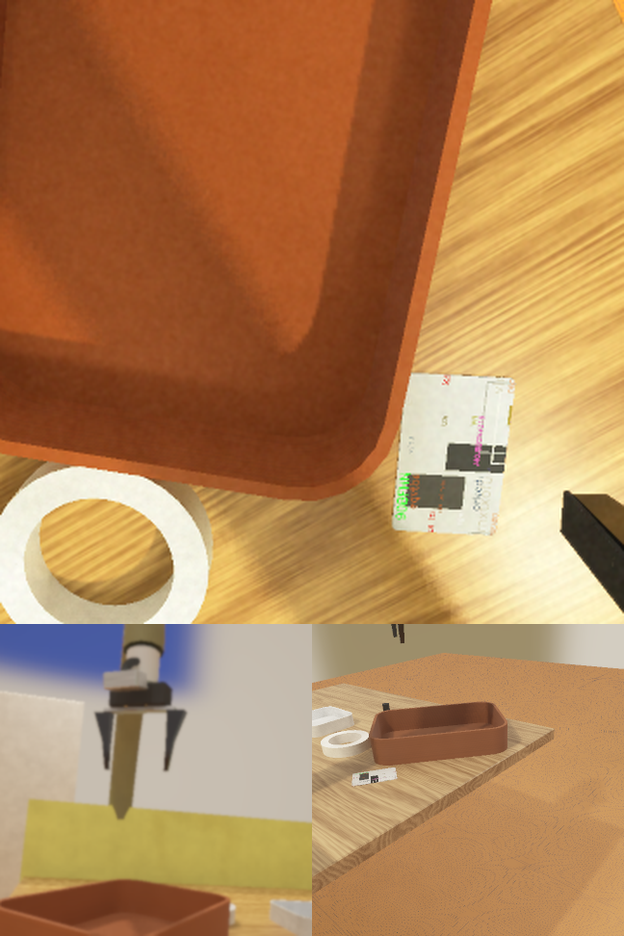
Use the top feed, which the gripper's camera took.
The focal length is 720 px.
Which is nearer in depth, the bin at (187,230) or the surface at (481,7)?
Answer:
surface at (481,7)
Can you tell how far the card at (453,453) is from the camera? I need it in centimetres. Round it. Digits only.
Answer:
37
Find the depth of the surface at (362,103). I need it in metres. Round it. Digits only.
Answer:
0.33
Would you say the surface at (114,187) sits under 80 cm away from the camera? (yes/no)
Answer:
Yes
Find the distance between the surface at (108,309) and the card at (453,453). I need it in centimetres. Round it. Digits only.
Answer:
19
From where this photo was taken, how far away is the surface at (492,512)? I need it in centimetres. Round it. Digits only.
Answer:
38
